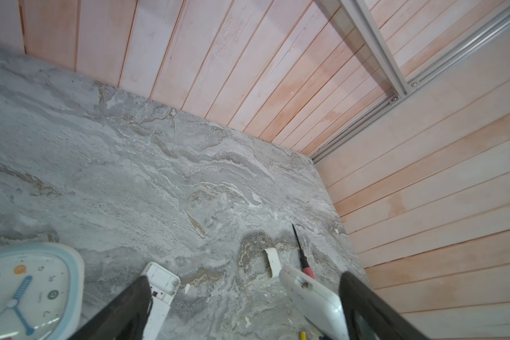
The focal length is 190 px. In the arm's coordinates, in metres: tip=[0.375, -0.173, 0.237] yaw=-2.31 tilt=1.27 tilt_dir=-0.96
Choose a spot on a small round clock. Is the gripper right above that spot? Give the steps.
Small round clock: at (29, 275)
Spot straight below the gripper: (136, 330)
Error right in the image ~ -0.115 m
Error up in the image ~ 0.033 m
Image right, in the arm's axes = (cos(yaw), sin(yaw)) = (cos(-2.31), sin(-2.31)) = (-0.674, -0.739)
Image up, in the arm's axes = (-sin(yaw), cos(yaw)) = (0.739, -0.674)
Move = error right * image right + error up * image up = -0.115 * (-0.674, -0.739) + 0.033 * (0.739, -0.674) = (0.102, 0.063) m
Target = tip + move = (0.375, -0.173) + (0.102, 0.063) = (0.477, -0.110) m
Length of the move = sqrt(0.102**2 + 0.063**2) = 0.120 m
Lined up (within 0.02 m)? 0.120 >= 0.02, so no
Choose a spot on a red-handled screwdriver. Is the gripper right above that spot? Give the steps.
Red-handled screwdriver: at (303, 262)
Spot straight below the gripper: (136, 330)
Error right in the image ~ 0.333 m
Error up in the image ~ 0.137 m
Image right, in the arm's axes = (cos(yaw), sin(yaw)) = (cos(-2.31), sin(-2.31)) = (-0.674, -0.739)
Image up, in the arm's axes = (-sin(yaw), cos(yaw)) = (0.739, -0.674)
Move = error right * image right + error up * image up = 0.333 * (-0.674, -0.739) + 0.137 * (0.739, -0.674) = (-0.123, -0.338) m
Target = tip + move = (0.375, -0.173) + (-0.123, -0.338) = (0.252, -0.511) m
Length of the move = sqrt((-0.123)**2 + (-0.338)**2) = 0.360 m
Lined up (within 0.02 m)? 0.360 >= 0.02, so no
